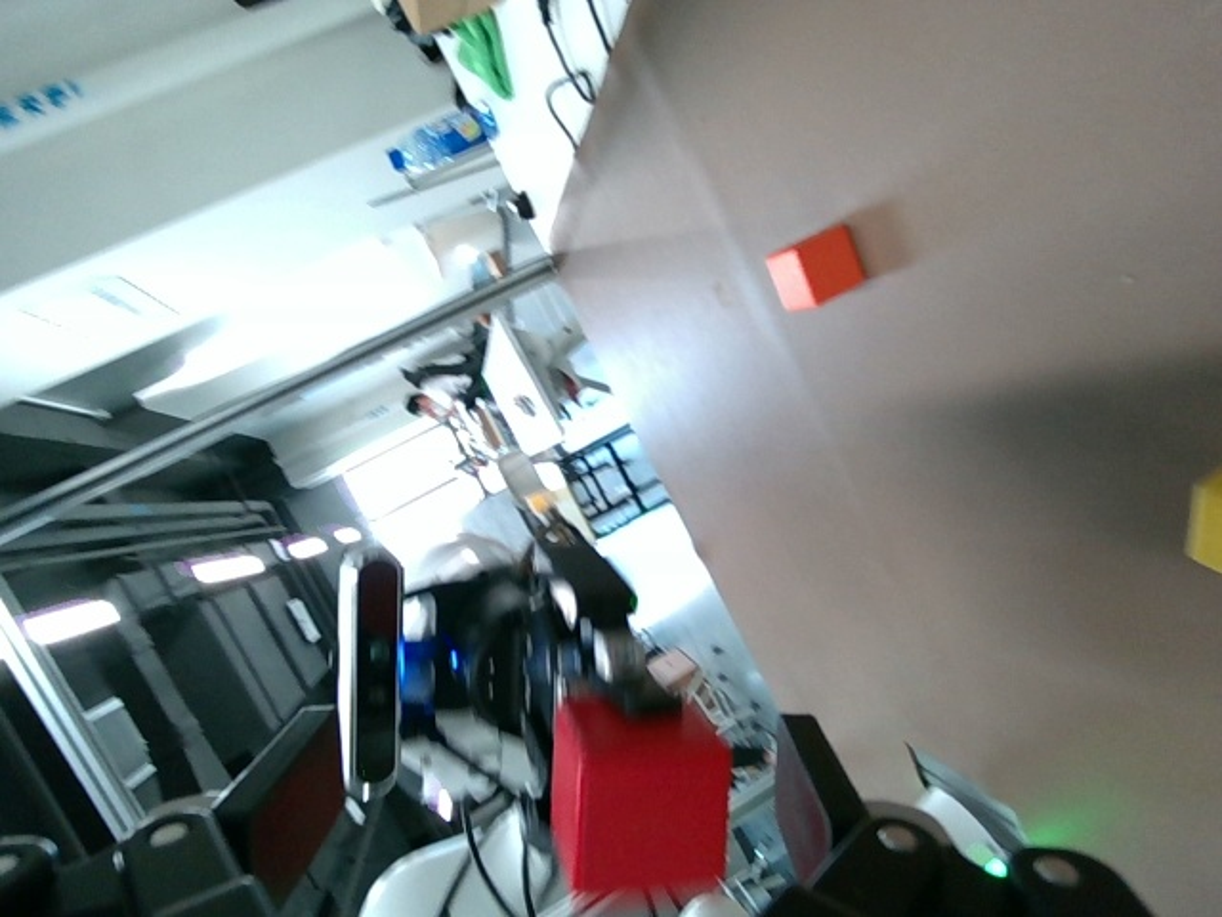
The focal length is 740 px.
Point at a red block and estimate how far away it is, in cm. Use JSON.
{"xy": [638, 784], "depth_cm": 23.9}
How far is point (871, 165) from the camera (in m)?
0.51
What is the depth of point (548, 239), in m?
1.34
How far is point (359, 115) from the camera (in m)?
2.34
